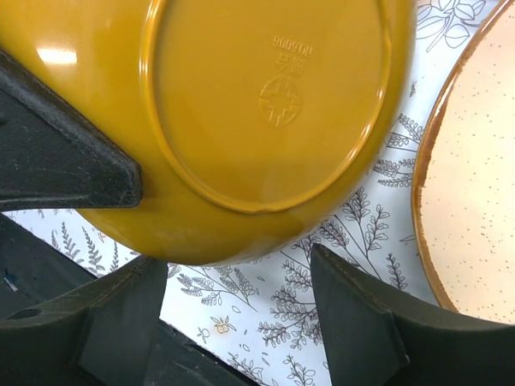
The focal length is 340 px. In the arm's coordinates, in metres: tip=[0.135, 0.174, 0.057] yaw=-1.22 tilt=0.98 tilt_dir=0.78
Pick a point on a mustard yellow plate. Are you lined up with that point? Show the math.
Mustard yellow plate: pixel (251, 107)
Going straight down, the gripper lands at: (238, 252)
Gap right in the picture ≈ 0.029 m
Gap up in the picture ≈ 0.050 m
Picture right, in the arm's axes = (cos(yaw), sin(yaw)) = (cos(-1.22), sin(-1.22)) = (0.344, -0.939)
Picture up, in the arm's axes = (-sin(yaw), cos(yaw)) = (0.939, 0.344)
Move = gap right · picture right + gap up · picture up = 0.029 · (0.344, -0.939) + 0.050 · (0.939, 0.344) = (0.057, -0.010) m
New position = tip + move = (0.135, 0.174) + (0.057, -0.010) = (0.192, 0.164) m
Length of the move = √(0.057² + (-0.010)²) = 0.058 m
Lined up (within 0.02 m)? 0.058 ≥ 0.02, so no
